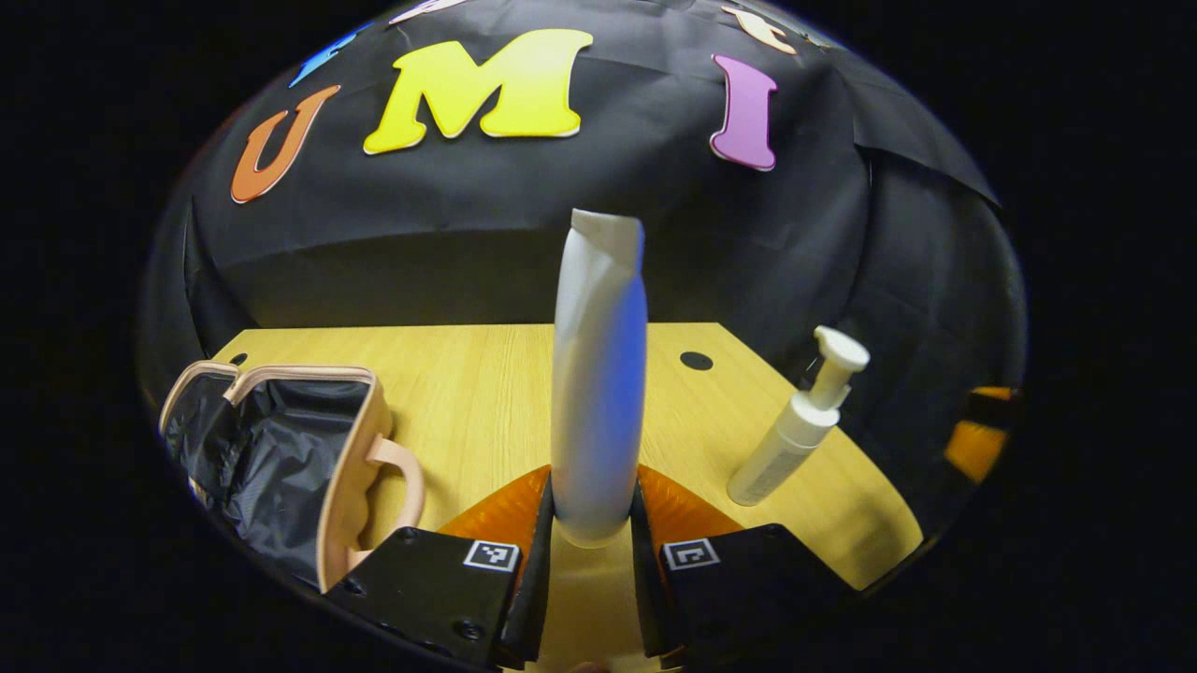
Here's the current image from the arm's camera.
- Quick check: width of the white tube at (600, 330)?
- 3 cm
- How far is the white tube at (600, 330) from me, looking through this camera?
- 8 cm
